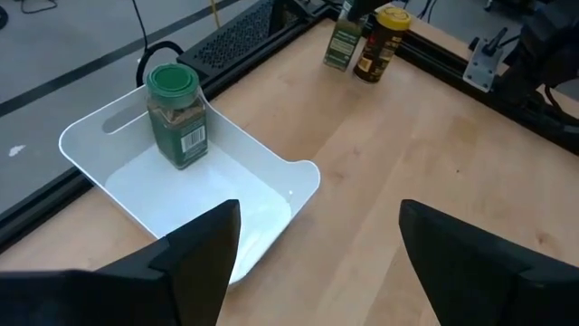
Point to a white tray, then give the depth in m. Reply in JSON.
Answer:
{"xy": [118, 185], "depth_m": 0.302}

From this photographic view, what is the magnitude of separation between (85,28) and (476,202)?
6.758 ft

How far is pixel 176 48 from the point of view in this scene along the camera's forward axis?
51.82 inches

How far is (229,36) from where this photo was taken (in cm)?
92.3

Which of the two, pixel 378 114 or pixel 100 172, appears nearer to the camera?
pixel 100 172

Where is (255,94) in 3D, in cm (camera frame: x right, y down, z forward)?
(-5.2, -10.2, 42.1)

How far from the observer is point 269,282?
0.284 metres

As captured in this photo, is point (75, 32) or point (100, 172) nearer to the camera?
point (100, 172)

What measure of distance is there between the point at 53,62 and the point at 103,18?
0.443 m

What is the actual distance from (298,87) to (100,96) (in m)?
1.347

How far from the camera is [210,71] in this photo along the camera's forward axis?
2.695 ft

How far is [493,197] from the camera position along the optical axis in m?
0.404

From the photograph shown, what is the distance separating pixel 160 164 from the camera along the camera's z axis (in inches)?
12.75

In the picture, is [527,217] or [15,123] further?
[15,123]

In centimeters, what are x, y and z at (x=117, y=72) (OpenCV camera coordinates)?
(-90.5, -48.2, 150.5)

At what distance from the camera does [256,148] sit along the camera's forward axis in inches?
12.14

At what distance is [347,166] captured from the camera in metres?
0.383

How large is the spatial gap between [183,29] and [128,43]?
33.5 cm
